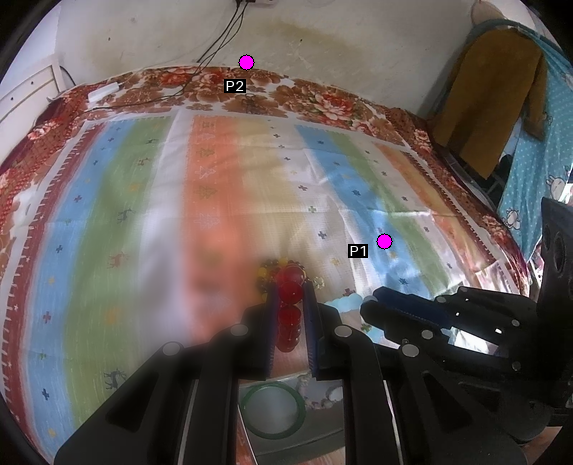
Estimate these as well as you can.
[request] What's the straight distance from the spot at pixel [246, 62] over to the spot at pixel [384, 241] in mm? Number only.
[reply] 903
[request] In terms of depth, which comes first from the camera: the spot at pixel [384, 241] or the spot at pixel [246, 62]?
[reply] spot at pixel [384, 241]
